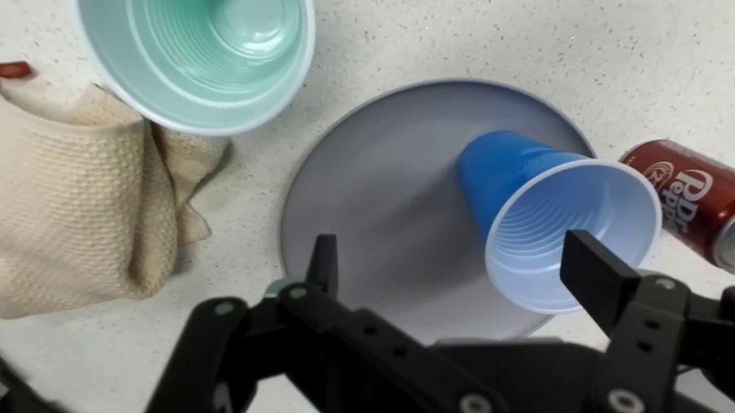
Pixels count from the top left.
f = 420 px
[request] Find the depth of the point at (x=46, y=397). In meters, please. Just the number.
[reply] 0.413
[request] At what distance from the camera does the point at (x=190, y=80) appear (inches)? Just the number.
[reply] 8.4
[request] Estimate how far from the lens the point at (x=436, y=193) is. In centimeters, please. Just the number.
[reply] 33.3
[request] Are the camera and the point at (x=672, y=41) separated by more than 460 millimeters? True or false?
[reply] false
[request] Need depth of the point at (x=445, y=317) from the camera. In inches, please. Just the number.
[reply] 15.4
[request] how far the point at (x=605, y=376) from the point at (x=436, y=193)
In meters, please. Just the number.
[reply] 0.262
